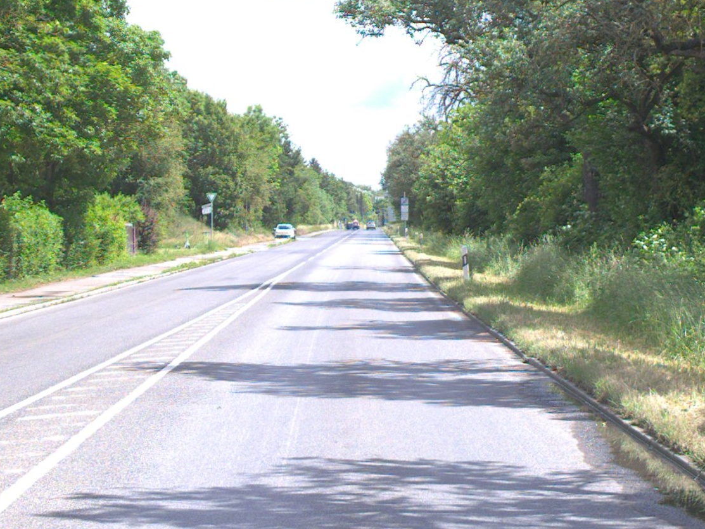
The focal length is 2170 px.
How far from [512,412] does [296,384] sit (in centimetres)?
336

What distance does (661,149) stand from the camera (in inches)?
1757

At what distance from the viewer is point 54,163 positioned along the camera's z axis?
75628 mm

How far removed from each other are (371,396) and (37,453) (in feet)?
18.4

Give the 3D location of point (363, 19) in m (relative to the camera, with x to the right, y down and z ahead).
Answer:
(0.30, -6.27, 56.01)

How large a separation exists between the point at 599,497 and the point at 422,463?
6.58 ft

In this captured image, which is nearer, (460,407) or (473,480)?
(473,480)

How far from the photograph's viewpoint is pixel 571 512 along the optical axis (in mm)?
11887

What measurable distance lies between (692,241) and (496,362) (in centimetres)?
1681

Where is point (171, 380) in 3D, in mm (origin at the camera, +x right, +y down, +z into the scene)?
(-1805, 1148, 21641)

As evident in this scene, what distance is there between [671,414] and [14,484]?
5.16 m

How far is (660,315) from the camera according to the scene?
1156 inches

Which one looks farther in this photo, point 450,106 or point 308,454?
point 450,106

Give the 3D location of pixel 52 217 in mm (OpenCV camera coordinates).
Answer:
(-9634, -1487, 69568)

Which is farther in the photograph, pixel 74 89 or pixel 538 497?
pixel 74 89

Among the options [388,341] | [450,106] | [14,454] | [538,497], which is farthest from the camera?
[450,106]

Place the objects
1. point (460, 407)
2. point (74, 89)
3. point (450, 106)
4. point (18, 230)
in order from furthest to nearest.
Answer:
point (450, 106), point (18, 230), point (74, 89), point (460, 407)

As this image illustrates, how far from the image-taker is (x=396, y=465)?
14015 mm

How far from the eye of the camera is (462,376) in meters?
22.8

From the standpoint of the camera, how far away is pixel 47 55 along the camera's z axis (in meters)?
53.9

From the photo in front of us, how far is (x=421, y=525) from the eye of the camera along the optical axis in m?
11.4

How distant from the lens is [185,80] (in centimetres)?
7861

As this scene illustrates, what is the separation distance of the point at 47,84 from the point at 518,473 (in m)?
44.1
